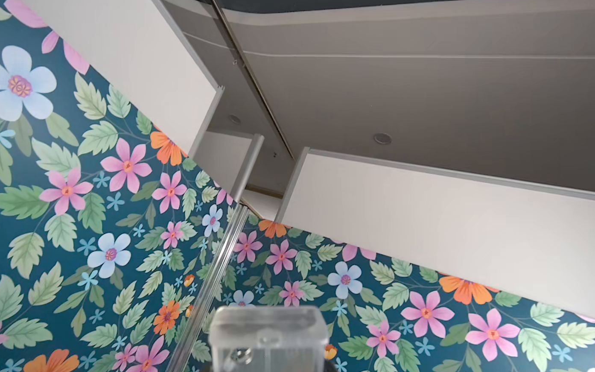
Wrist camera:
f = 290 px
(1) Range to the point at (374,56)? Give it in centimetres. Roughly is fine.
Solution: About 150 centimetres from the camera.
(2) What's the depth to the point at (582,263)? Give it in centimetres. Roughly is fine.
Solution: It's 64 centimetres away.
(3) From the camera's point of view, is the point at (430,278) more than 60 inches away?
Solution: No
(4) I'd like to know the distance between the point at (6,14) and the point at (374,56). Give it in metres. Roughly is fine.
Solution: Roughly 1.41 metres in a straight line.
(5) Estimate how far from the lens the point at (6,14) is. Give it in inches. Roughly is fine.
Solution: 14 inches, roughly.
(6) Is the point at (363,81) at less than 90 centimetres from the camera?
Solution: No
